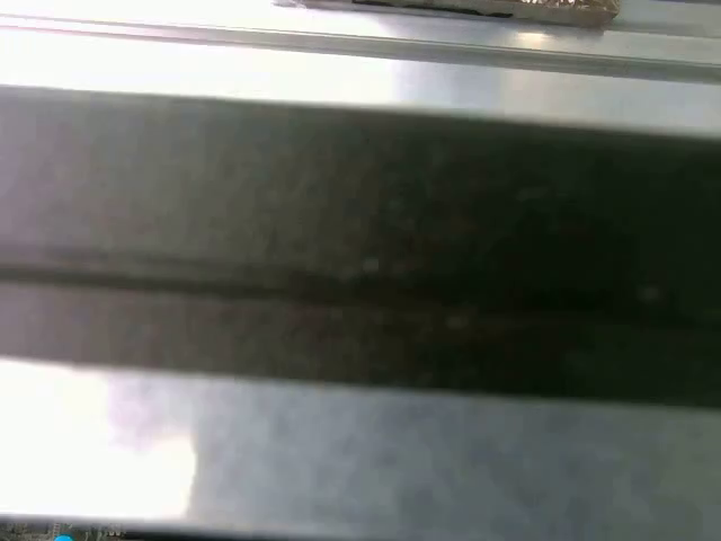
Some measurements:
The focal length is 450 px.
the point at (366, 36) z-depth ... 0.203 m.
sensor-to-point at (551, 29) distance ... 0.204 m.
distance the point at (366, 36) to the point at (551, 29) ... 0.085 m.
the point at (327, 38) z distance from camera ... 0.203 m.
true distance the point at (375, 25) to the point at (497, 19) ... 0.056 m.
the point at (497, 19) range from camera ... 0.204 m.
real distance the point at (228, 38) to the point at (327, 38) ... 0.046 m.
